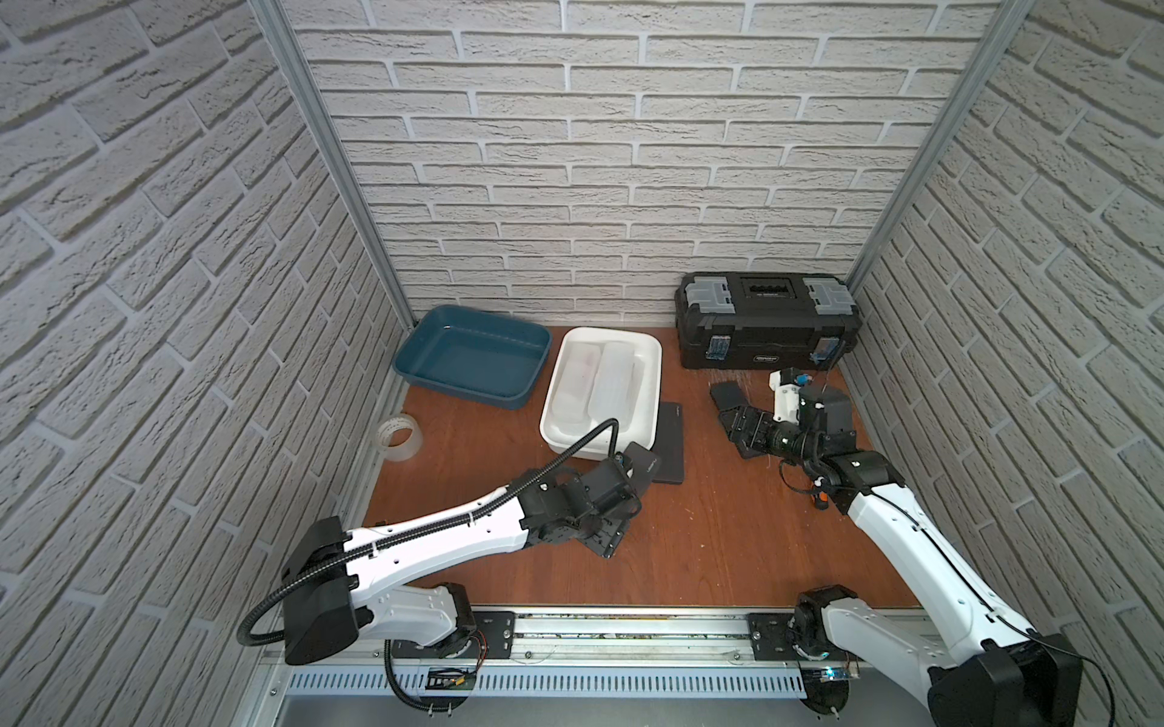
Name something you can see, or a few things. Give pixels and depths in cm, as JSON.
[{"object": "translucent pencil case", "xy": [575, 385], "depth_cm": 99.5}, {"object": "black plastic toolbox", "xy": [725, 320], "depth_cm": 101.2}, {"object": "teal storage bin", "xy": [465, 349], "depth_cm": 119.9}, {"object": "clear tape roll", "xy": [403, 421], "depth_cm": 99.0}]
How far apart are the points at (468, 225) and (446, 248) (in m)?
0.092
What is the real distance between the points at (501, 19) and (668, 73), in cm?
29.9
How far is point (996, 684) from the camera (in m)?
0.375
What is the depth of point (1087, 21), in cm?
60.7
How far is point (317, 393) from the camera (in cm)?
87.2
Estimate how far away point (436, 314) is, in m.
1.158
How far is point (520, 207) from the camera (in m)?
1.007
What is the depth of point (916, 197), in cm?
93.9
